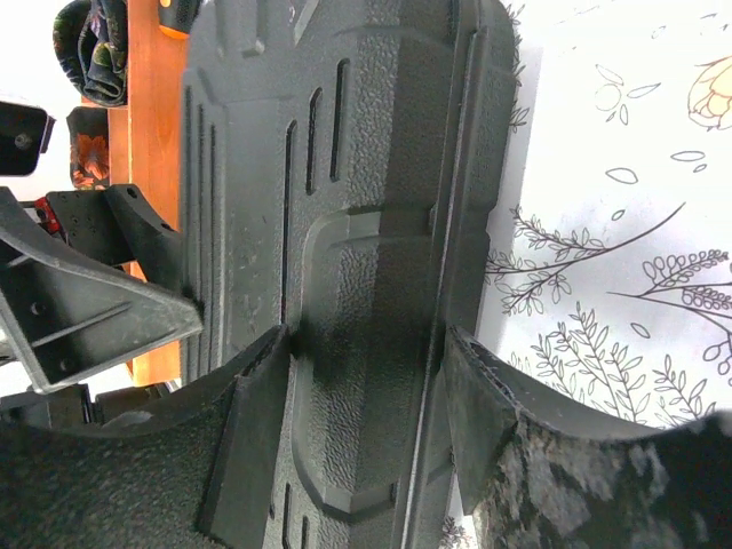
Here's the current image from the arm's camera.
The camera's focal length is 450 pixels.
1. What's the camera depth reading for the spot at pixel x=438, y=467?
16.1 cm.
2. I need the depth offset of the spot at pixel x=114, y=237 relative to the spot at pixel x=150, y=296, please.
7.5 cm.
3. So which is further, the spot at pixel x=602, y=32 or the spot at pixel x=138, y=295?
The spot at pixel x=138, y=295.
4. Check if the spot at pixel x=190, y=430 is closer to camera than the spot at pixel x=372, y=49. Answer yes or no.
Yes.
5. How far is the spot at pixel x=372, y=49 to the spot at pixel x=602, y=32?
7.0 cm.
